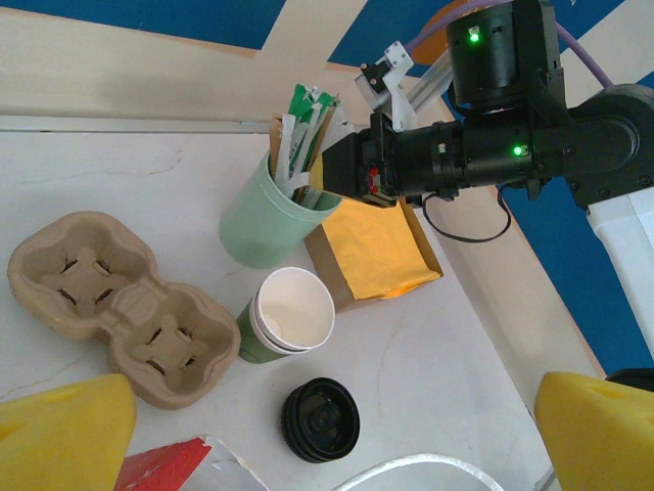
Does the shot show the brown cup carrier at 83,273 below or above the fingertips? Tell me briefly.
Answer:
In the shot, the brown cup carrier at 83,273 is above the fingertips.
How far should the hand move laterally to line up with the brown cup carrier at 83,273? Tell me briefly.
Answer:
Looks like 0.249m to the left.
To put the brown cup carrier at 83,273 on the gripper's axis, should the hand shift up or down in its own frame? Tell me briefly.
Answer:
You'd move down.
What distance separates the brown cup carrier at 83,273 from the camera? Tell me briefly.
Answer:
It's about 0.401m away.
